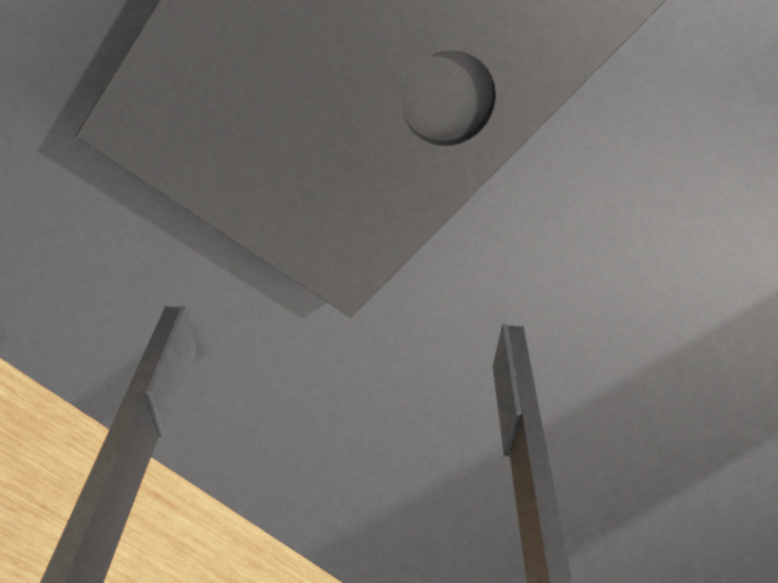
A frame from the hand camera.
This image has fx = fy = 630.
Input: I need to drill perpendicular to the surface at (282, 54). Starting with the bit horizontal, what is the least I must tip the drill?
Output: 90°
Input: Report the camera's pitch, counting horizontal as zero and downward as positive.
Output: 57°
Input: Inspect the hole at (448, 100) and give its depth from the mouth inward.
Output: 0.6cm
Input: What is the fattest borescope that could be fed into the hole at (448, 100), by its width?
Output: 3.1cm
